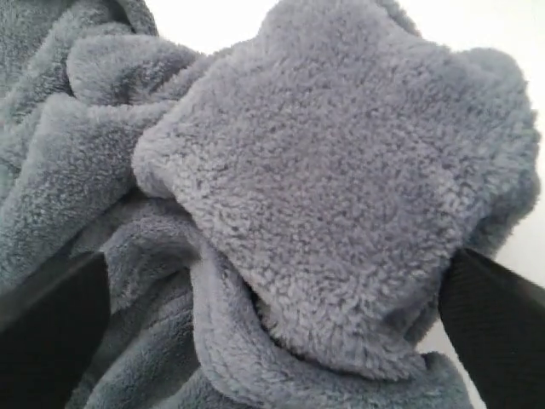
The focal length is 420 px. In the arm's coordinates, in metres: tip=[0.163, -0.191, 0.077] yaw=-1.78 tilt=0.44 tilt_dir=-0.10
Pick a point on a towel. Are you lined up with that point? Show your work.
Towel: pixel (324, 197)
Where the gripper would land: (276, 297)
Error right in the picture ≈ 0.013 m
Error up in the picture ≈ 0.027 m
Picture right, in the arm's axes = (cos(yaw), sin(yaw)) = (cos(-1.78), sin(-1.78)) = (-0.208, -0.978)
Picture up, in the arm's axes = (-sin(yaw), cos(yaw)) = (0.978, -0.208)
Move = error right · picture right + error up · picture up = 0.013 · (-0.208, -0.978) + 0.027 · (0.978, -0.208) = (0.024, -0.018) m
New position = tip + move = (0.163, -0.191) + (0.024, -0.018) = (0.187, -0.209) m
Length of the move = √(0.024² + (-0.018)²) = 0.030 m
Lined up (within 0.02 m)? 0.030 ≥ 0.02, so no
